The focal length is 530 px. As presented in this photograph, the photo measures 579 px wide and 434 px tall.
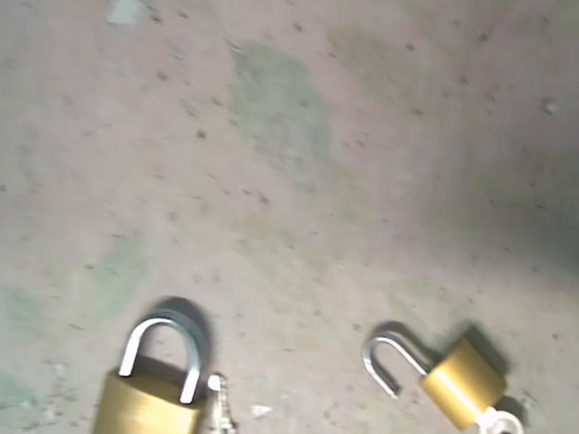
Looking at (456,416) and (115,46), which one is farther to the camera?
(115,46)

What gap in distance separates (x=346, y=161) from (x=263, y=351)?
0.224ft

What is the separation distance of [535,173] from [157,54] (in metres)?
0.133

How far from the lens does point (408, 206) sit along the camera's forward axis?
169 millimetres

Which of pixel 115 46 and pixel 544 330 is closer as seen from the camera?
pixel 544 330

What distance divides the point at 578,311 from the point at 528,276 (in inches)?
0.73

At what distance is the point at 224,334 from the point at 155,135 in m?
0.069

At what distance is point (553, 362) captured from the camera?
0.157 metres

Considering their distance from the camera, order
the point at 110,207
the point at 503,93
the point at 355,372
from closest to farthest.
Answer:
the point at 503,93, the point at 355,372, the point at 110,207

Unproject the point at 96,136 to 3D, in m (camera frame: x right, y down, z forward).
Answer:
(-0.064, -0.027, 0.206)

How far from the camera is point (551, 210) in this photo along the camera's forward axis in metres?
0.153

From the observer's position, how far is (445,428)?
17.1 centimetres

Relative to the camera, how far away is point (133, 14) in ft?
0.644

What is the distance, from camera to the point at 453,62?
0.159m

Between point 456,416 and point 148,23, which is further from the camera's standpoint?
point 148,23

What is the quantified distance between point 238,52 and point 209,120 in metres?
0.024

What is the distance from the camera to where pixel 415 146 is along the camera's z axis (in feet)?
0.544

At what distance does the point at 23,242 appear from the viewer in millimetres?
220

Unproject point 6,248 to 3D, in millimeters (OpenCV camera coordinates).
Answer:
(-99, 10, 223)

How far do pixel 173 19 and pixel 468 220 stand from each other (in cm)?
11.8

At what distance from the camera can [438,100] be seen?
0.162 metres

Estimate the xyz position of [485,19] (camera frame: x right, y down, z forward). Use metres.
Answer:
(0.061, -0.058, 0.154)

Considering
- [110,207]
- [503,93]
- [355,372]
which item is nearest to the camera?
[503,93]
